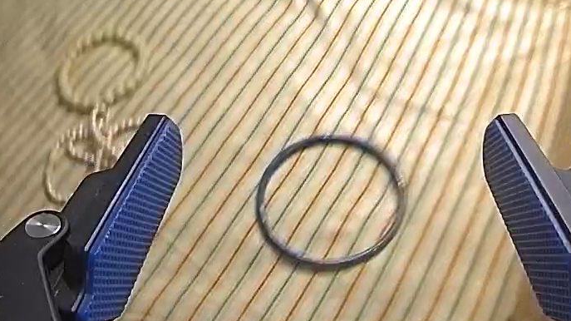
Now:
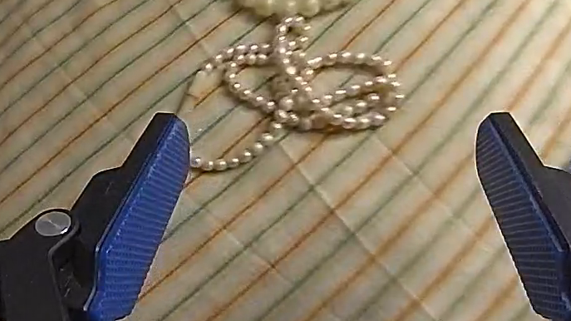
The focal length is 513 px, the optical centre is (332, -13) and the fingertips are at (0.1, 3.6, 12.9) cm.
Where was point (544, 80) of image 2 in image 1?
[255, 111]
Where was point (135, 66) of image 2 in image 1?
[21, 152]
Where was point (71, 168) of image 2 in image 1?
out of view
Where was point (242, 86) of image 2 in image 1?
[77, 151]
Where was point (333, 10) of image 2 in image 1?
[122, 98]
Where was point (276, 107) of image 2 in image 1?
[94, 160]
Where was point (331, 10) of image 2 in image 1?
[120, 98]
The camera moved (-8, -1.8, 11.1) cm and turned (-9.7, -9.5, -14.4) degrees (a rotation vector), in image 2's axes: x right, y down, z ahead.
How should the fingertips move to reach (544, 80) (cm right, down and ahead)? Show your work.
Match in image 1: (255, 111)
Lens distortion: too large to triangulate
Estimated depth: about 16.5 cm
Right of the camera: about 7.4 cm
Down from the camera: about 3.2 cm
Offset = (right, down, depth) - fingertips = (7.4, 3.2, 16.5) - (0.1, 3.6, 12.9) = (7.3, -0.4, 3.6) cm
Between the fingers? no
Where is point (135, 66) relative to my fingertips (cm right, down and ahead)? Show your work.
Match in image 1: (21, 152)
Lens distortion: too large to triangulate
Estimated depth: about 16.7 cm
Right of the camera: about -6.8 cm
Down from the camera: about 2.8 cm
Offset = (right, down, depth) - fingertips = (-6.8, 2.8, 16.7) - (0.1, 3.6, 12.9) = (-6.9, -0.8, 3.8) cm
Between the fingers? no
